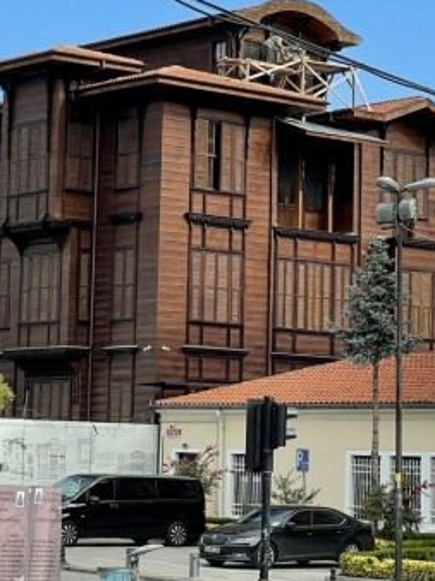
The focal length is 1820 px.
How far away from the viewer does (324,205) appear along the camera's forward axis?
210 feet

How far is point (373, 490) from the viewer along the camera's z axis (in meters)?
45.7

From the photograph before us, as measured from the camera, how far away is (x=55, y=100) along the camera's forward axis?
2346 inches

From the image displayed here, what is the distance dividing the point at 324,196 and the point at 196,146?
6.99 metres

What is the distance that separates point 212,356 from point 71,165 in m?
7.91

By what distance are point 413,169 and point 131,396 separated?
1422 cm

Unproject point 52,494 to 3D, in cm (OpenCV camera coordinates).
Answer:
(-205, 253, 2280)

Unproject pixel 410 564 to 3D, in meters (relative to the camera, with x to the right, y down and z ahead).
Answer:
(3.93, 5.59, 37.47)

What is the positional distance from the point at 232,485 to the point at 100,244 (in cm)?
1014

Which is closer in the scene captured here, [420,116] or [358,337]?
[358,337]

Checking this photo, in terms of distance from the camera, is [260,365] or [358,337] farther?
[260,365]

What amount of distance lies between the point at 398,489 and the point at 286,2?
3192 cm

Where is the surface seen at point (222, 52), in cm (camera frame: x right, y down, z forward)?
(18, -826, 6293)

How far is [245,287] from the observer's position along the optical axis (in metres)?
59.9

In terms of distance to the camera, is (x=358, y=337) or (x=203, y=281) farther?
(x=203, y=281)

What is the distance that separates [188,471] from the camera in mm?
54140

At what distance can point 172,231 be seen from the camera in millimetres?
57832

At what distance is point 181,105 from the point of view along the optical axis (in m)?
58.4

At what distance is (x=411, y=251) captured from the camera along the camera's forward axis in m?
64.3

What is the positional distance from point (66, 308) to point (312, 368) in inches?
343

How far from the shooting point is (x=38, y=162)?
198ft
